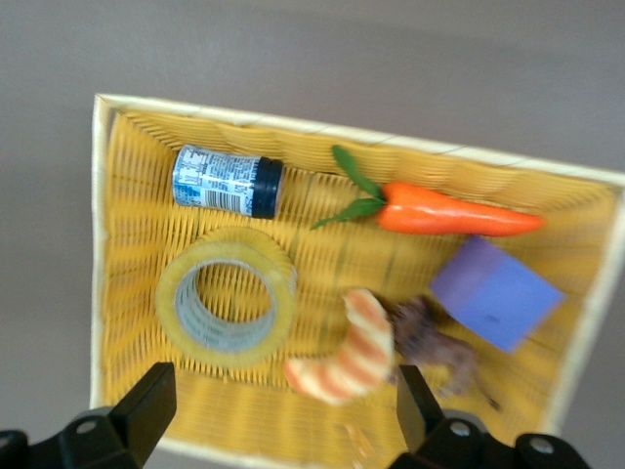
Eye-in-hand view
Input: Calculate the tool-frame translation, excluding approach, that aligns the gripper with the yellow basket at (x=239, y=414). In inches, please.
Output: Left 2.2 inches, down 4.7 inches.
Input: Is the tape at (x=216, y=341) left or right of the gripper, and by how much (inches)?
Output: Left 2.9 inches.
Input: Would the yellow basket remain out ahead of the end effector after it moves 3.6 inches forward?
Output: Yes.
Input: Quick check: fingertips to the tape, along the approach axis, how far (inches)?
Output: 6.3 inches.
